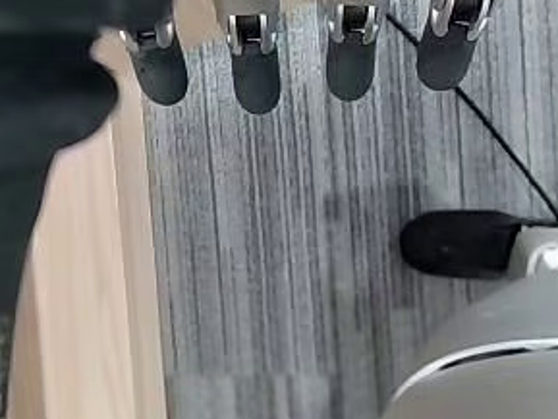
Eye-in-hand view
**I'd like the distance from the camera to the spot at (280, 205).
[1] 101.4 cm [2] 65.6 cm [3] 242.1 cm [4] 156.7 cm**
[2]

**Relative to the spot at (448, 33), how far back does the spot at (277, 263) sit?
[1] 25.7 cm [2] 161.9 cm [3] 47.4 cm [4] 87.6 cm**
[3]

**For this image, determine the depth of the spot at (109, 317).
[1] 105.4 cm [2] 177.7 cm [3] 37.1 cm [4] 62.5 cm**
[4]

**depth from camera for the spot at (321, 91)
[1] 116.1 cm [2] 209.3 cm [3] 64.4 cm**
[3]

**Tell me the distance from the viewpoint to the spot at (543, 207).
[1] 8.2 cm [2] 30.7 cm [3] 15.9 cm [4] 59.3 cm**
[4]

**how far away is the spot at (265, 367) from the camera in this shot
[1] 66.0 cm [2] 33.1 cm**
[1]

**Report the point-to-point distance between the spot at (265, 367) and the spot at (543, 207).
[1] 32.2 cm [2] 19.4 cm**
[1]

